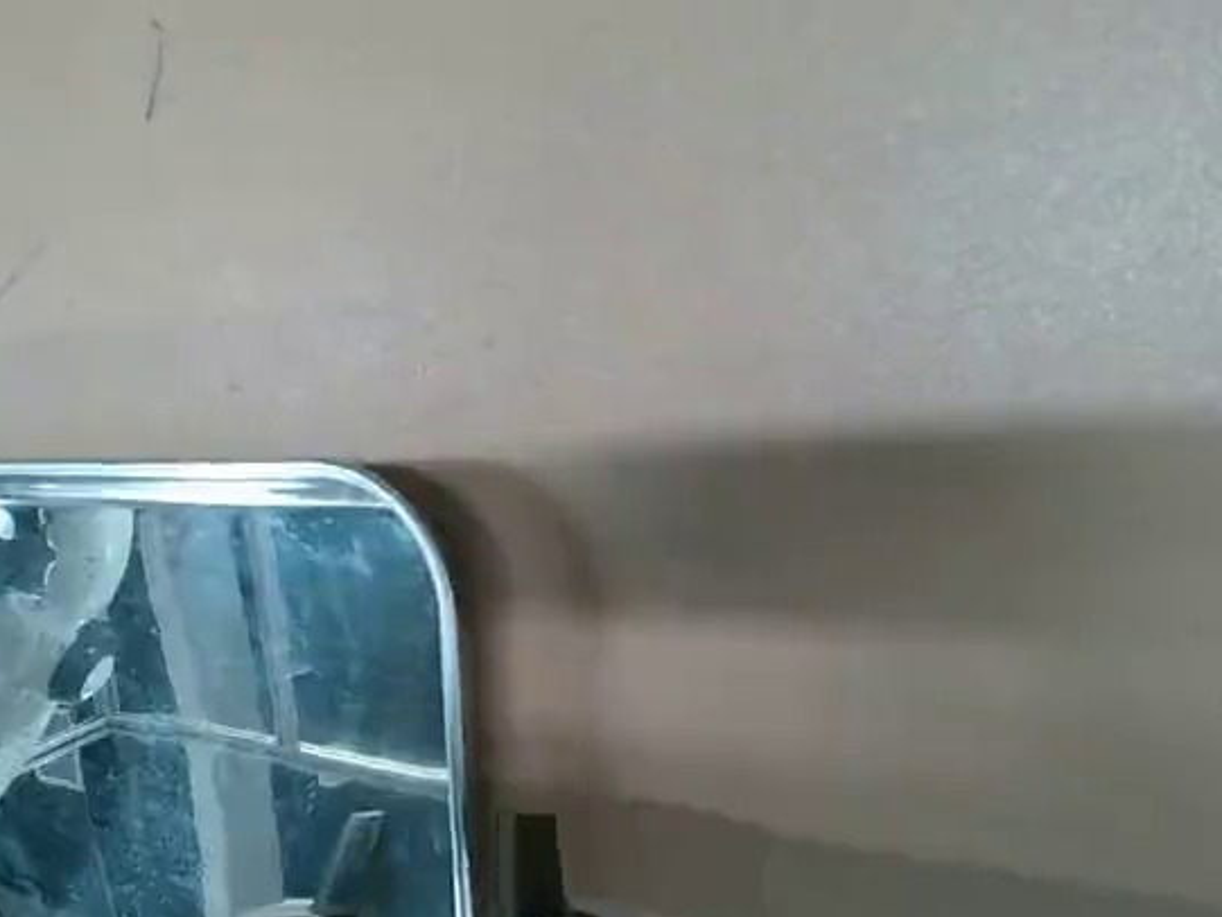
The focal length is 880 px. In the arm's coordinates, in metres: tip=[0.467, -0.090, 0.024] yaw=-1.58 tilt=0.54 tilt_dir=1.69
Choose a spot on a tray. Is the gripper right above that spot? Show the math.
Tray: pixel (161, 678)
Spot straight below the gripper: (515, 802)
Offset right in the picture ≈ -0.101 m
Offset up in the picture ≈ 0.009 m
Picture right, in the arm's axes = (cos(yaw), sin(yaw)) = (cos(-1.58), sin(-1.58)) = (-0.009, -1.000)
Picture up, in the arm's axes = (-sin(yaw), cos(yaw)) = (1.000, -0.009)
Move = offset right * picture right + offset up * picture up = -0.101 * (-0.009, -1.000) + 0.009 * (1.000, -0.009) = (0.010, 0.101) m
New position = tip + move = (0.467, -0.090) + (0.010, 0.101) = (0.477, 0.011) m
Length of the move = sqrt(0.010^2 + 0.101^2) = 0.101 m
Lined up (within 0.02 m)? 0.101 >= 0.02, so no
